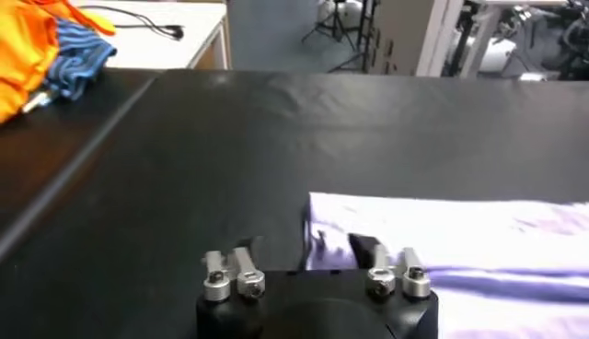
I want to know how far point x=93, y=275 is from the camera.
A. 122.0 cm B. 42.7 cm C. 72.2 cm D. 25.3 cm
D
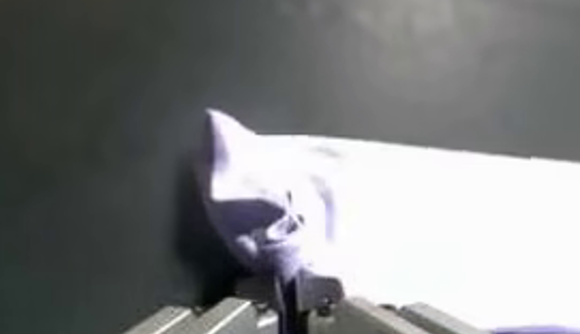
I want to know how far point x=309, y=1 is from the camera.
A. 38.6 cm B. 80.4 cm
A
